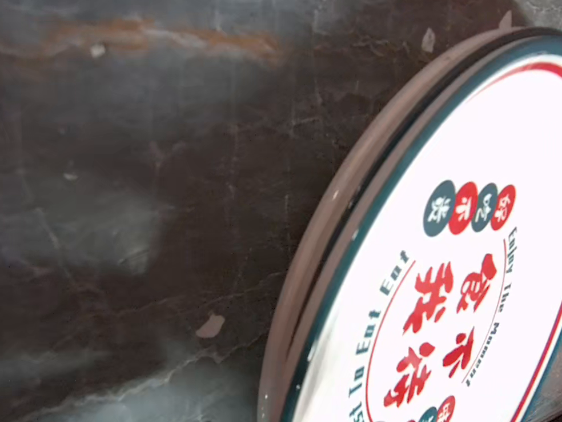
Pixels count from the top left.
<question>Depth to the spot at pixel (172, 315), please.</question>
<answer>That's 108 mm.</answer>
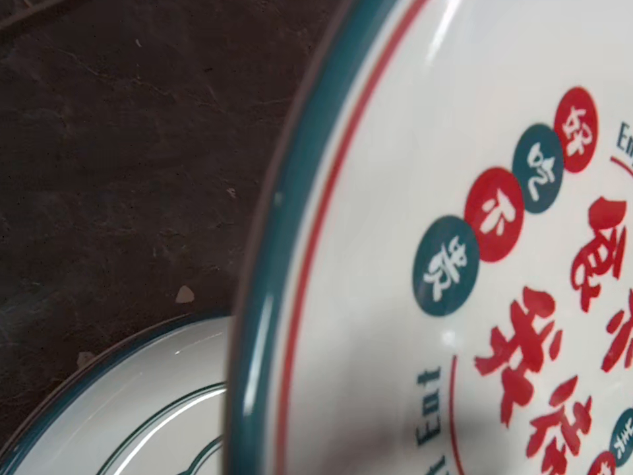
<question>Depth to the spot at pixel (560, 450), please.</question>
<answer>That's 104 mm.</answer>
